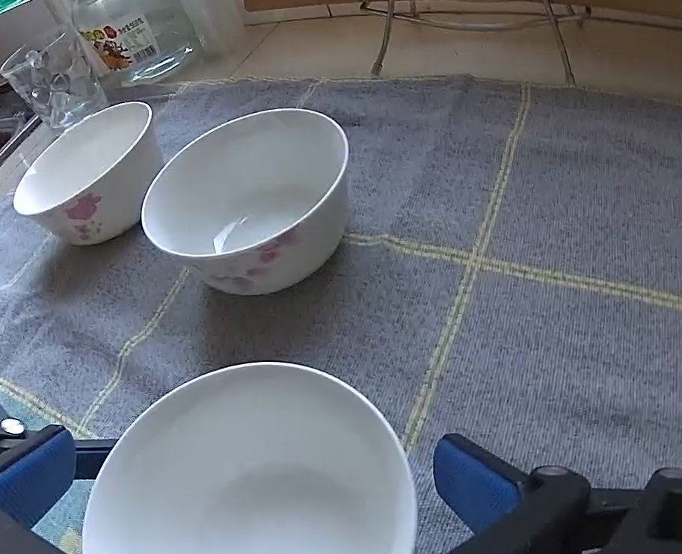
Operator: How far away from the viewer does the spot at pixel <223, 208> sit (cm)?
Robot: Roughly 30.1 cm.
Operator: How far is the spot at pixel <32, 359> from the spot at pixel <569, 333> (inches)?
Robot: It comes to 11.2 in.
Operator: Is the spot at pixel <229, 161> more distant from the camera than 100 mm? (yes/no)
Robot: yes
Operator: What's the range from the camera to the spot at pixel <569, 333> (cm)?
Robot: It's 21.7 cm away.
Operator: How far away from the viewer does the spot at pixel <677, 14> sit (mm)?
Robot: Roughly 271 mm.
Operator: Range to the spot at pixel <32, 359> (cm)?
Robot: Roughly 28.5 cm.
